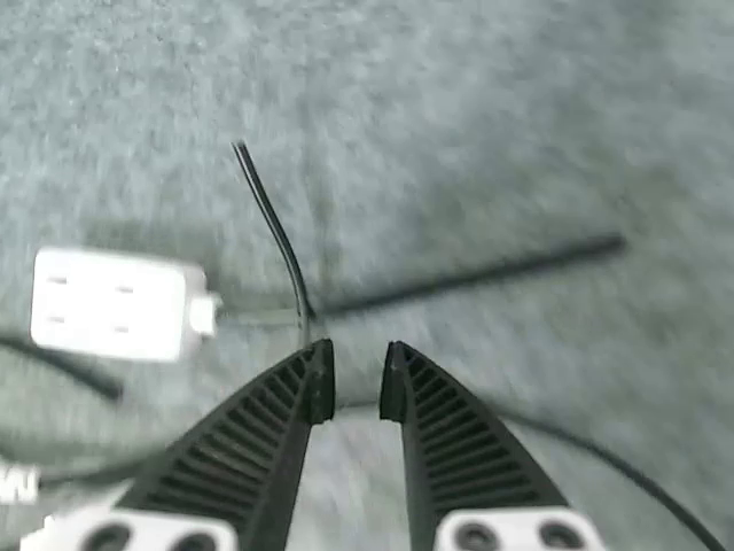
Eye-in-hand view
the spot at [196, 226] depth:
8 inches
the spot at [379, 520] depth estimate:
7 inches
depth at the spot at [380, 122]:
7 inches
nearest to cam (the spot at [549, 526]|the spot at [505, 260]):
The spot at [549, 526]
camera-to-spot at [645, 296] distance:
7 inches
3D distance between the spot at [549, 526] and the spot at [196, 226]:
6 inches
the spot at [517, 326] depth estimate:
7 inches
